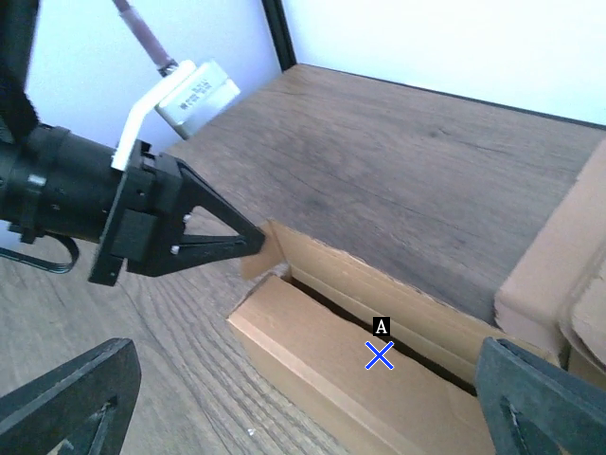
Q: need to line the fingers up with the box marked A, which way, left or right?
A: Right.
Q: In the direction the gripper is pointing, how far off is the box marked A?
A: 97 mm.
